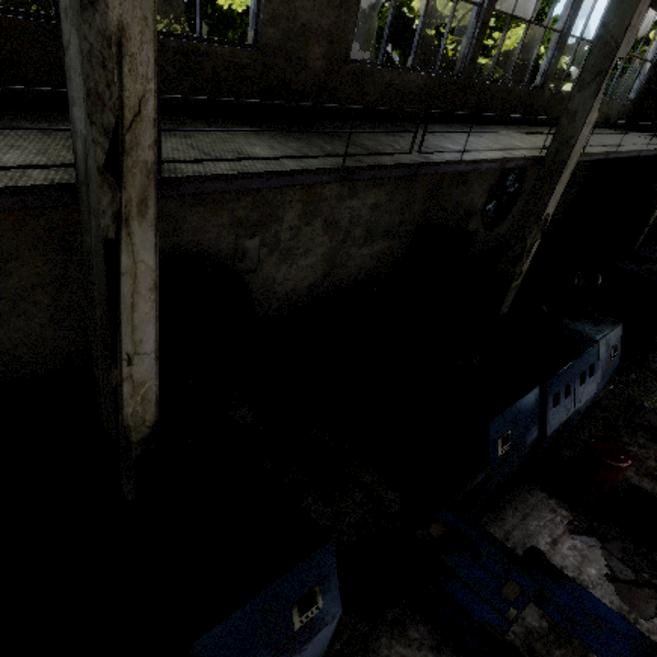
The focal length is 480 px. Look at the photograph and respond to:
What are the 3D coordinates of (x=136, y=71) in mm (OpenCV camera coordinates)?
(-1348, -1778, 3388)

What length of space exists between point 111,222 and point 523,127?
513 inches

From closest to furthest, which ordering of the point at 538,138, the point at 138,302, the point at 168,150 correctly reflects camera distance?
1. the point at 138,302
2. the point at 168,150
3. the point at 538,138

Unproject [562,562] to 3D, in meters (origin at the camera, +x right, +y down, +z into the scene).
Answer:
(3.17, 3.21, 6.64)

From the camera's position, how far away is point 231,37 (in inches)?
551

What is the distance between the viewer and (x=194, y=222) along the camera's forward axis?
789 centimetres

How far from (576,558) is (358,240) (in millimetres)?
7457

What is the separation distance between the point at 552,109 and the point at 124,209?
48.5 ft

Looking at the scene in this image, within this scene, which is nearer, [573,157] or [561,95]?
[573,157]

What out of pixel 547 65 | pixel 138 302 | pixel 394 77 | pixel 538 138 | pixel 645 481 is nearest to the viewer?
pixel 138 302

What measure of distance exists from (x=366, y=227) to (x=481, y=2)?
4979 millimetres

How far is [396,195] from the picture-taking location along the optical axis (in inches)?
453

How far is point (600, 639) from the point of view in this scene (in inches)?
160

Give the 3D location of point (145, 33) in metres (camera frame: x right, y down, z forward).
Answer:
(-1.25, -1.99, 3.32)

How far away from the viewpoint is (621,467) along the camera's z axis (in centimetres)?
708

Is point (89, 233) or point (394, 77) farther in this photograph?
point (394, 77)

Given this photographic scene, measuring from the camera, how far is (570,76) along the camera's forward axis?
1142 inches

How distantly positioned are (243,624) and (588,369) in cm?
692

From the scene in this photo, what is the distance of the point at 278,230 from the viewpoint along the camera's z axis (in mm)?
9344

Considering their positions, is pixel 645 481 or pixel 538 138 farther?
pixel 538 138

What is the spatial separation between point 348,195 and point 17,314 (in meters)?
6.58

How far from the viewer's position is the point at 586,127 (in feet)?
31.2

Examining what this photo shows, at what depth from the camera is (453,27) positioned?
62.6ft
